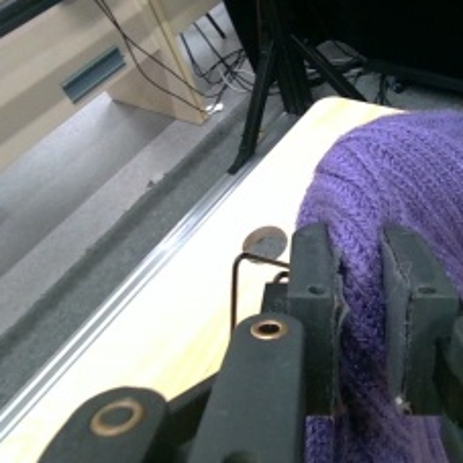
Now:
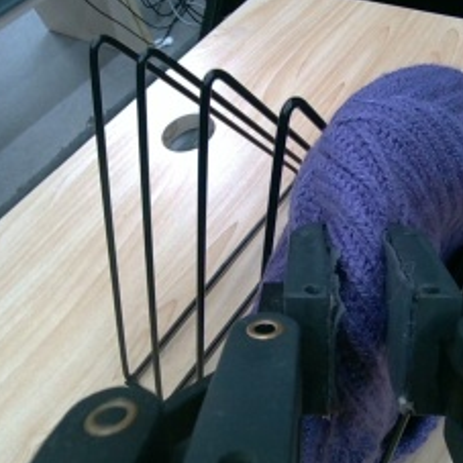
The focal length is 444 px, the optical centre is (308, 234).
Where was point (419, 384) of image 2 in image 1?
on the gripper
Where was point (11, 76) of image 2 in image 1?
[79, 143]
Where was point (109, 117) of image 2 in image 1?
[167, 182]
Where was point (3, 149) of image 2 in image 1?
[73, 212]
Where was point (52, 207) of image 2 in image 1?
[154, 313]
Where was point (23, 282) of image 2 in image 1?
[136, 384]
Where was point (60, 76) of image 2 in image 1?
[122, 142]
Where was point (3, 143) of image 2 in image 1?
[73, 207]
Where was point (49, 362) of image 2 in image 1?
hidden
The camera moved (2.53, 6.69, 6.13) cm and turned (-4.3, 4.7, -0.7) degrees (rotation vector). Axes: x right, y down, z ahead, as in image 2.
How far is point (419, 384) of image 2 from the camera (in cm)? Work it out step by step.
In image 1: it moves with the camera, so can't triangulate
Estimated depth ≈ 8.0 cm
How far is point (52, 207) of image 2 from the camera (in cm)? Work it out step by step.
In image 1: (154, 313)
Lens distortion: small
Without the rotation = (154, 313) rotated by (4.3, -4.7, 0.7) degrees = (113, 279)
Shift in y = 279 − 207 = 72 px
Pixels from centre = 279 − 234 = 45 px
Depth = (focal length × move down − pixels from centre × move ahead) ÷ shift = (444 × 6.69 − 45 × 6.13) ÷ 72 = (2970.36 − 275.85) ÷ 72 = 2694.51 ÷ 72 = 37.4 cm
